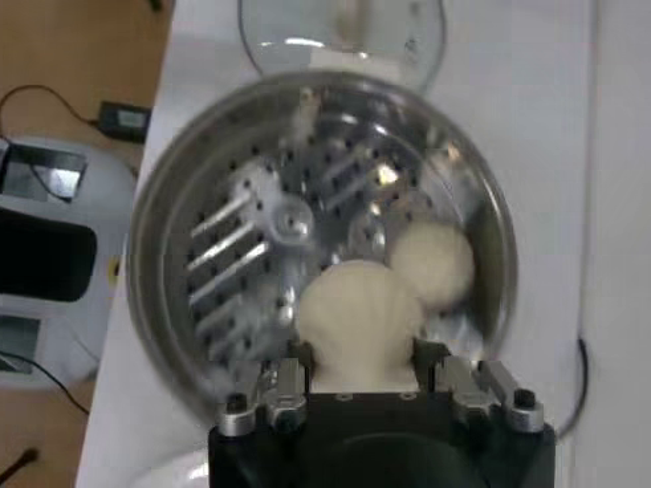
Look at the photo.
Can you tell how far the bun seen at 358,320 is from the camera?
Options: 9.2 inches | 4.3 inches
9.2 inches
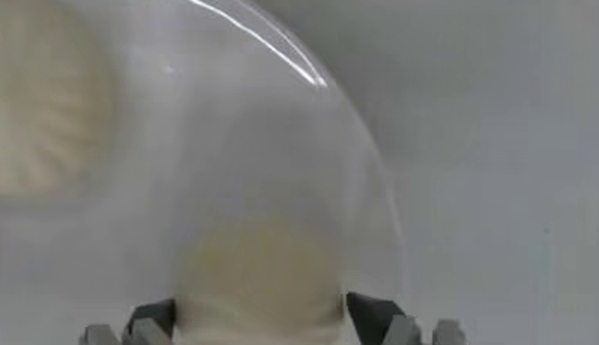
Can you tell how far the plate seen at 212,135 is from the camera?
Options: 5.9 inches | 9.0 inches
9.0 inches
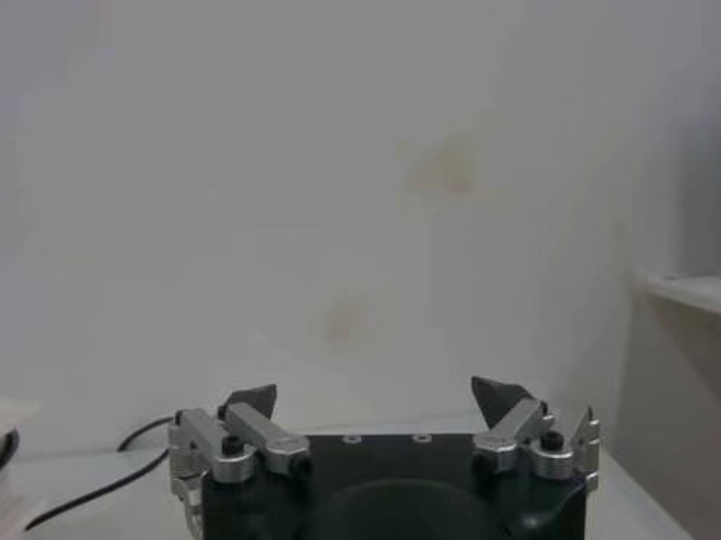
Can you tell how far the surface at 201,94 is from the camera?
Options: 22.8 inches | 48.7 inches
22.8 inches
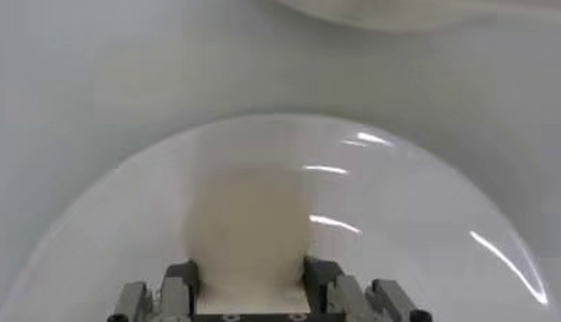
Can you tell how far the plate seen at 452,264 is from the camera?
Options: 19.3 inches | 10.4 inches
10.4 inches
